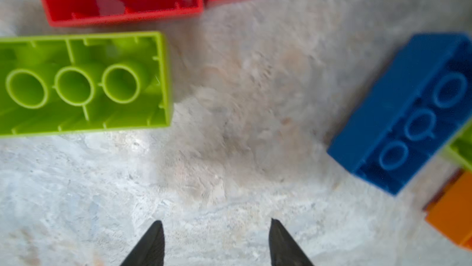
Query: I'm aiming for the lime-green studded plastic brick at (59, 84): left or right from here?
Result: Left.
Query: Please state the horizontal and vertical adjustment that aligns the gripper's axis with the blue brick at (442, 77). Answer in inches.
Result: Right 3.7in, up 2.5in.
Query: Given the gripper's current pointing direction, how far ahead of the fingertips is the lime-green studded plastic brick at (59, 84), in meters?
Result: 0.007m.
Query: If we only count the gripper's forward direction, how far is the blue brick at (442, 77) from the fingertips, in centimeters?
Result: 1.8cm.
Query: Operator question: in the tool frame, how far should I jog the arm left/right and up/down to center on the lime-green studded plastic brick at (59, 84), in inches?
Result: Left 2.3in, up 2.5in.
